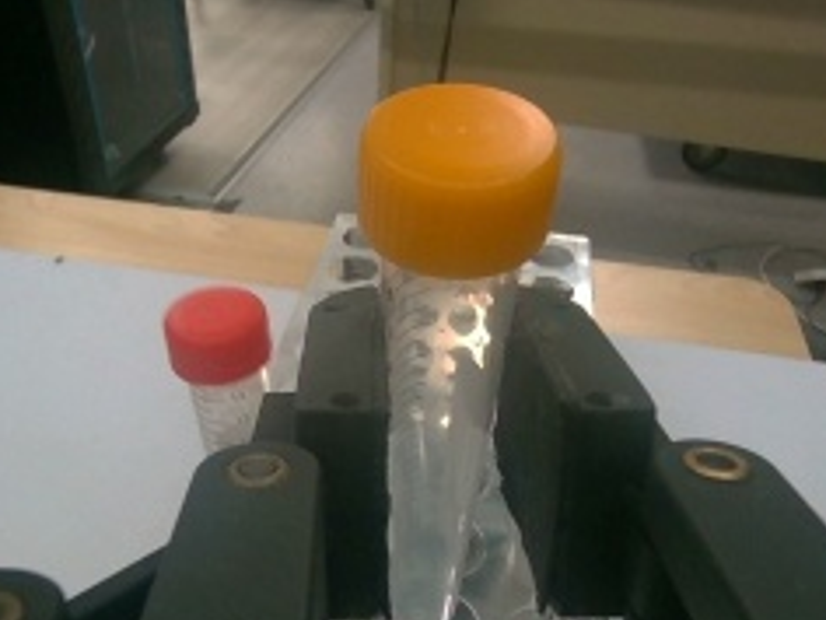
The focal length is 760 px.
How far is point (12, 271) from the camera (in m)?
0.400
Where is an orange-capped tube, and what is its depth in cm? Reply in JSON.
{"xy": [456, 176], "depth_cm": 6.4}
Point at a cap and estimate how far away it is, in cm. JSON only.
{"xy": [215, 324], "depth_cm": 15.0}
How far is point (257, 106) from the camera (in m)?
2.345
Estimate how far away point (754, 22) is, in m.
1.285
